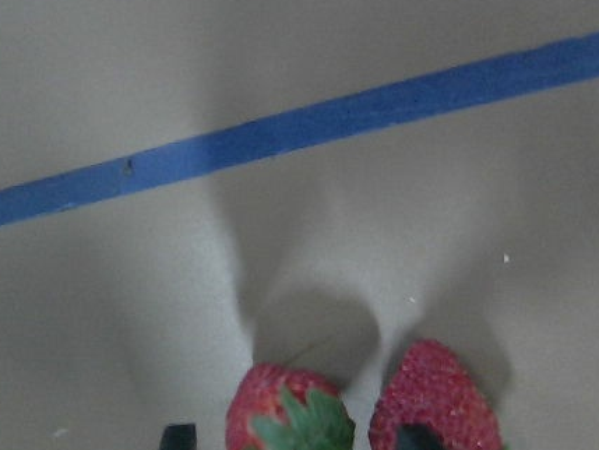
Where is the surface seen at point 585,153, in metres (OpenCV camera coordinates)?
(0.065, -0.016, 0.154)

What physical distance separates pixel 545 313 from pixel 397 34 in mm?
78

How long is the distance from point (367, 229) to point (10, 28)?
0.103 m

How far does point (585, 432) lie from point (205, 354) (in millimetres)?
103

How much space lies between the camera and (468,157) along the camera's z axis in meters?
0.157

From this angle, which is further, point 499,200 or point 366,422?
point 366,422

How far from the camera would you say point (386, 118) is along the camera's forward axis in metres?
0.156

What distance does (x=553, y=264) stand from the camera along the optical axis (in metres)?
0.163

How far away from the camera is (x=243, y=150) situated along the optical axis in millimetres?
162

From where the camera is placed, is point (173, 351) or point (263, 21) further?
point (173, 351)

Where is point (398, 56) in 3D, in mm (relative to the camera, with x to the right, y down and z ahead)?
(23, -39, 151)

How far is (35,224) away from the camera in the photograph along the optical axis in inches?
6.85

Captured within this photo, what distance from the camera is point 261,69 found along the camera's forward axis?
15.5 cm

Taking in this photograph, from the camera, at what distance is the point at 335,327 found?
174 mm

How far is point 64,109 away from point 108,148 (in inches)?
0.58

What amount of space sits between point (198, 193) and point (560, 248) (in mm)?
90

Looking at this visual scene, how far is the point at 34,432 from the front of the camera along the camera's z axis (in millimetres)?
197

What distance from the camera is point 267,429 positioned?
6.51 inches

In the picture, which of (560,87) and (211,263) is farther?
(211,263)

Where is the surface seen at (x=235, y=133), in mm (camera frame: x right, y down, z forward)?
(-16, -23, 160)

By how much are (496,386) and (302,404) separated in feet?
0.169
